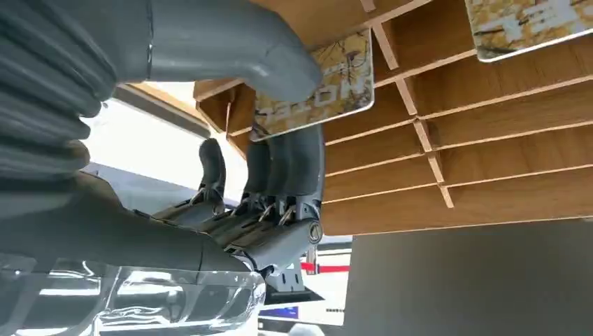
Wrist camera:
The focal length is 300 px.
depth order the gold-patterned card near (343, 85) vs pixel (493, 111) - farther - Pixel (493, 111)
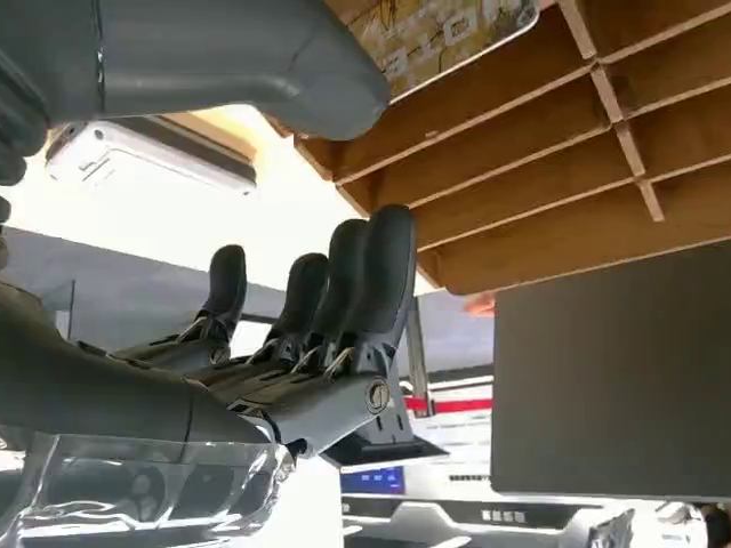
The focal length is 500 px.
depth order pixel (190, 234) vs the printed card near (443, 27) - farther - Pixel (190, 234)
